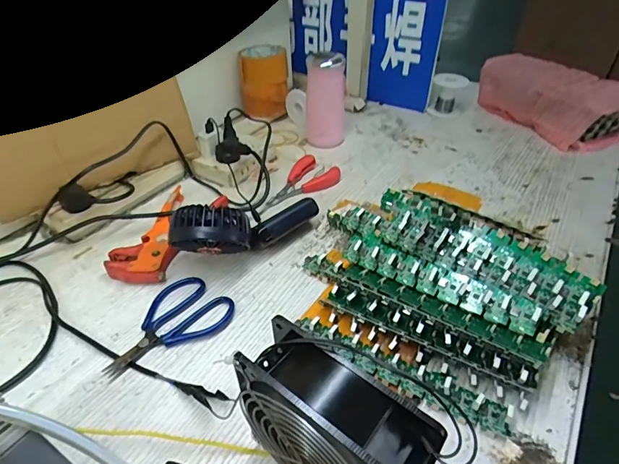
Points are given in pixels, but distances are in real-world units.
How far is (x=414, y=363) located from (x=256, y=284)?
0.606 feet

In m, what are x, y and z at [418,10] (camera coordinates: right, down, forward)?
(0.177, -0.360, 0.667)

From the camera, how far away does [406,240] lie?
1.408ft

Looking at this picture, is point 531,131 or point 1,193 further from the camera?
point 531,131

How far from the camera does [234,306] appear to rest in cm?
42.5

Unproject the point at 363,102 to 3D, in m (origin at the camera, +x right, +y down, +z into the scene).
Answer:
(0.101, -0.242, 0.770)

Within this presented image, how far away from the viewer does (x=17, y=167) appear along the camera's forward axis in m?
0.477

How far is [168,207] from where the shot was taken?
0.532m

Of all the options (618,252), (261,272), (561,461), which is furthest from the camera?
(618,252)

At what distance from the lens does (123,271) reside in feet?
1.453

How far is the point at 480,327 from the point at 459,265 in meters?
0.063

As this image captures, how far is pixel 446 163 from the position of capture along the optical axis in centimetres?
62.8

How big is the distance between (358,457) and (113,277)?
35.7 centimetres

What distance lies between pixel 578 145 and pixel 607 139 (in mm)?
71

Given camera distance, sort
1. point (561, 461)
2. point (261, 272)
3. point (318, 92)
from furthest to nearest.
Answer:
point (318, 92)
point (261, 272)
point (561, 461)

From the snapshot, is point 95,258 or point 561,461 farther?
point 95,258

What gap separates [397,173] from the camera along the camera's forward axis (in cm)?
60.8

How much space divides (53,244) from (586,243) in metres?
0.642

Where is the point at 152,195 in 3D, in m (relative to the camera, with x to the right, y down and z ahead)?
(-0.222, -0.052, 0.579)

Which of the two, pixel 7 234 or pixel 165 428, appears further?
pixel 7 234

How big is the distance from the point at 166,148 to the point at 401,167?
1.119 feet

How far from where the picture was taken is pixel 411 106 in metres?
0.768
